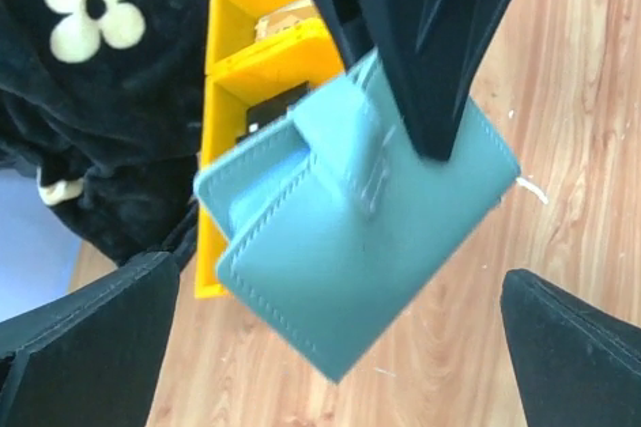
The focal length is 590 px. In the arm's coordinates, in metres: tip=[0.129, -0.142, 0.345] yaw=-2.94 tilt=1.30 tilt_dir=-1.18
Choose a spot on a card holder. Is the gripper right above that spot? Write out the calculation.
Card holder: pixel (343, 216)
Spot straight below the gripper: (412, 307)
Offset right in the image ≈ -0.004 m
Offset up in the image ≈ 0.021 m
Image right, in the arm's axes = (cos(yaw), sin(yaw)) = (cos(-2.94), sin(-2.94)) = (-0.980, -0.200)
Image up, in the arm's axes = (-sin(yaw), cos(yaw)) = (0.200, -0.980)
Move = offset right × image right + offset up × image up = -0.004 × (-0.980, -0.200) + 0.021 × (0.200, -0.980) = (0.008, -0.020) m
Target = tip + move = (0.129, -0.142) + (0.008, -0.020) = (0.137, -0.162) m
Length of the move = √(0.008² + (-0.020)²) = 0.022 m
Lined up (within 0.02 m)? 0.022 ≥ 0.02, so no
